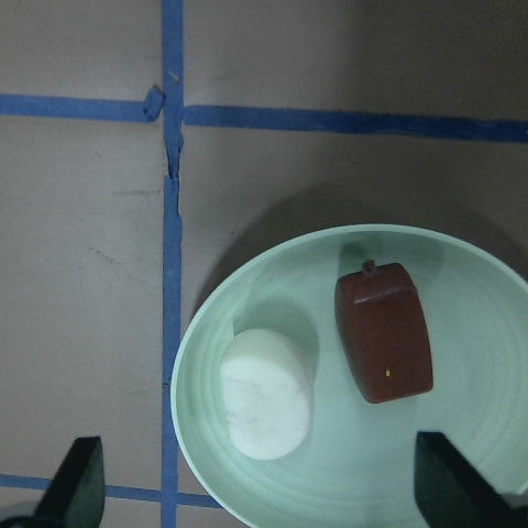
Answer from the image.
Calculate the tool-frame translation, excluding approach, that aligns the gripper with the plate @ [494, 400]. Right: 0.137 m, down: 0.028 m
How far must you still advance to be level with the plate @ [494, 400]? Approximately 0.112 m
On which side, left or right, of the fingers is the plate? Right
